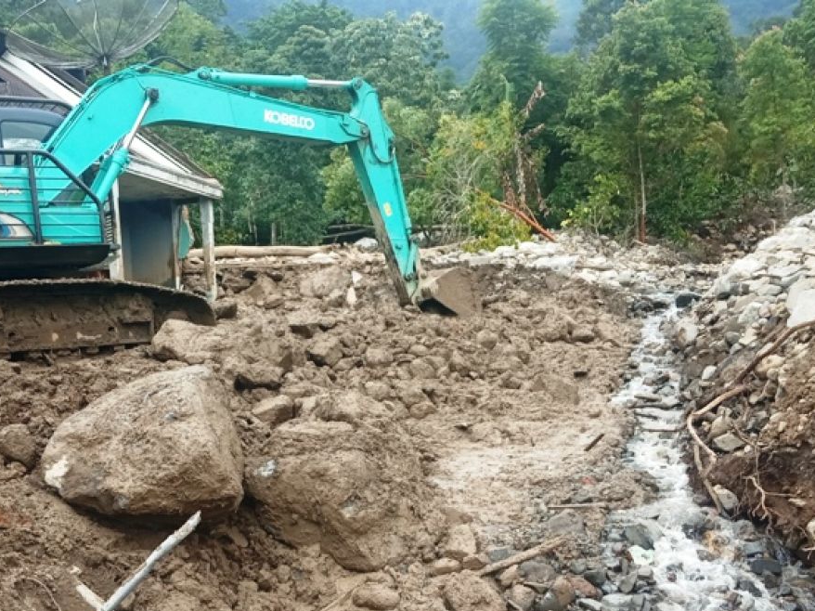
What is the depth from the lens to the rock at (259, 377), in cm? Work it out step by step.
Opposite edges: (234, 374), (284, 376)
Physical size across the line of sight: about 36.8 cm
Size in pixels = sqrt((284 - 234)^2 + (376 - 374)^2) = 50 px
Focal length: about 920 px
Distance from the camera = focal length * physical size / size in pixels = 920 * 36.8 / 50 = 677.1 cm
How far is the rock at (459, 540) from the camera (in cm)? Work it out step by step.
Opposite edges: (459, 524), (459, 561)
Physical size across the line of sight: about 23.4 cm
Size in pixels = 561 - 524 = 37 px
Distance from the camera = focal length * physical size / size in pixels = 920 * 23.4 / 37 = 581.8 cm
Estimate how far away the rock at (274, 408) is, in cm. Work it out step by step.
Opposite edges: (254, 417), (294, 401)
Physical size across the line of sight: about 29.6 cm
Size in pixels = sqrt((294 - 254)^2 + (417 - 401)^2) = 43 px
Distance from the camera = focal length * physical size / size in pixels = 920 * 29.6 / 43 = 633.3 cm
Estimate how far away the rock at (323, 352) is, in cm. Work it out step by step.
Opposite edges: (306, 351), (343, 351)
Physical size across the line of sight: about 34.1 cm
Size in pixels = 343 - 306 = 37 px
Distance from the camera = focal length * physical size / size in pixels = 920 * 34.1 / 37 = 847.9 cm
